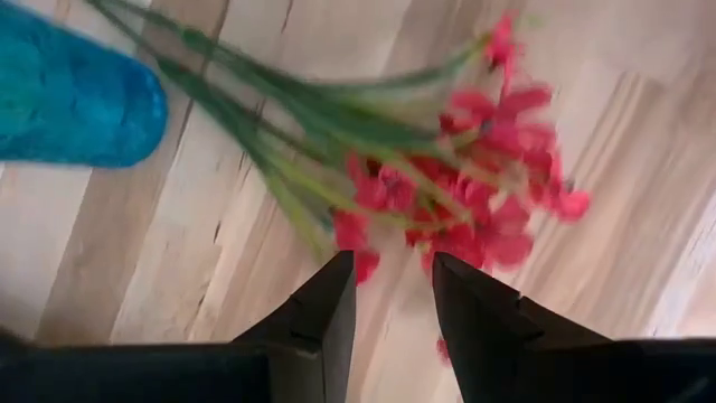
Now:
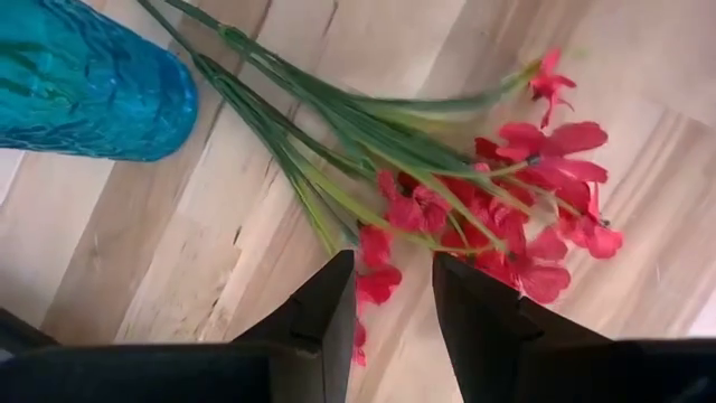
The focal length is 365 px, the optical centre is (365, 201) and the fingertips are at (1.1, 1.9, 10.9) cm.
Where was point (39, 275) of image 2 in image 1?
[28, 287]
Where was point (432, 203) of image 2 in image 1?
[399, 181]
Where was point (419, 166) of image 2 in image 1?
[381, 145]
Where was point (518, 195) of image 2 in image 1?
[483, 166]
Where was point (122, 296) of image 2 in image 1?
[111, 300]
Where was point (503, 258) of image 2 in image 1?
[474, 230]
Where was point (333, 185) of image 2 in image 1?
[304, 174]
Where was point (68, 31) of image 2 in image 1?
[21, 42]
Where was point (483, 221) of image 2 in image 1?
[452, 195]
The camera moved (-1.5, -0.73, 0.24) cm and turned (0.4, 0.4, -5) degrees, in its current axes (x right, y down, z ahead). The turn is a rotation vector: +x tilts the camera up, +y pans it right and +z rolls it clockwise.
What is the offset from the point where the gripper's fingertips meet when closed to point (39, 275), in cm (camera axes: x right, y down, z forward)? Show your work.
In image 1: (28, 287)
Lens distortion: small
Corrected for the turn = (28, 287) rotated by (-0.4, -0.4, 5) degrees = (16, 260)
Parallax in x = 16 - 39 = -23 px
Pixels from centre = 16 - 365 = -349 px
Depth = (focal length · move right - pixels from centre · move ahead) / parallax = (365 · (-1.5) - (-349) · 0.24) / (-23) = (-547.5 - (-83.76)) / (-23) = -463.74 / (-23) = 20.2 cm
Right of the camera ≈ -18.3 cm
Down from the camera ≈ 4.2 cm
Offset = (right, down, depth) - fingertips = (-18.3, 4.2, 20.2) - (1.1, 1.9, 10.9) = (-19.4, 2.3, 9.3) cm
Between the fingers? no
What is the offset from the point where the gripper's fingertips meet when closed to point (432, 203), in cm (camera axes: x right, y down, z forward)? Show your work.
In image 1: (399, 181)
Lens distortion: small
Corrected for the turn = (399, 181) rotated by (-0.4, -0.4, 5) degrees = (398, 186)
Parallax in x = 398 - 432 = -34 px
Pixels from centre = 398 - 365 = 33 px
Depth = (focal length · move right - pixels from centre · move ahead) / parallax = (365 · (-1.5) - 33 · 0.24) / (-34) = (-547.5 - 7.92) / (-34) = -555.42 / (-34) = 16.3 cm
Right of the camera = (x - centre x) · depth / focal length = (432 - 365) · 16.3 / 365 = 3.0 cm
Down from the camera = (y - centre y) · depth / focal length = (203 - 201) · 16.3 / 365 = 0.1 cm
Offset = (right, down, depth) - fingertips = (3.0, 0.1, 16.3) - (1.1, 1.9, 10.9) = (1.9, -1.8, 5.4) cm
Between the fingers? no
